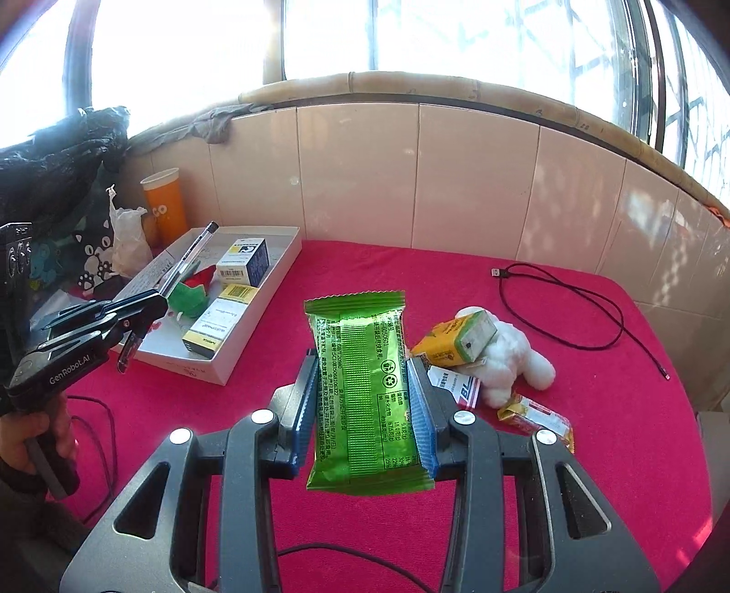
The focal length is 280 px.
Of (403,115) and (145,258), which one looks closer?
(403,115)

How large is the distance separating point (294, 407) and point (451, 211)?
43.3 cm

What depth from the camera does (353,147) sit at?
407 mm

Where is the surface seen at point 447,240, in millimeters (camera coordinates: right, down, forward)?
(150, -101, 468)

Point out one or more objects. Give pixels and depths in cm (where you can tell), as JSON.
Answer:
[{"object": "black cable", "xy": [561, 300]}, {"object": "tray", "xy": [237, 335], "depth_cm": 28.6}, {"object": "green snack packet", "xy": [360, 388], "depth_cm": 10.9}, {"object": "pen", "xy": [189, 260], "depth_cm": 19.5}, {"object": "white plush", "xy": [510, 360], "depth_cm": 21.7}, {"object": "yellow carton", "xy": [456, 337], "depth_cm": 22.5}]

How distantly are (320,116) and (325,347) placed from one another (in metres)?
0.41

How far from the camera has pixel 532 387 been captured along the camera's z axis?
247mm

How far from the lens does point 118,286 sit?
1.169ft

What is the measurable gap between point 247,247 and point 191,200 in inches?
11.06

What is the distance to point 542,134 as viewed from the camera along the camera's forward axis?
12.66 inches

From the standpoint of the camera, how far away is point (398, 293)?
13.7cm

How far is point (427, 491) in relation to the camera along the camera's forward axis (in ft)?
0.59

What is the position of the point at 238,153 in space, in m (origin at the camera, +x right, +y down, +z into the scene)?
(-0.230, -0.270, 0.441)

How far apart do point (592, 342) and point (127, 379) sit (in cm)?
61.3

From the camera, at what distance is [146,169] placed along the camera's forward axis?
0.48 metres

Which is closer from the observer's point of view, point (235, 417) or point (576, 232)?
point (235, 417)

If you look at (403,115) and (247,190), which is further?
(247,190)

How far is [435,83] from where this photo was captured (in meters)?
0.35
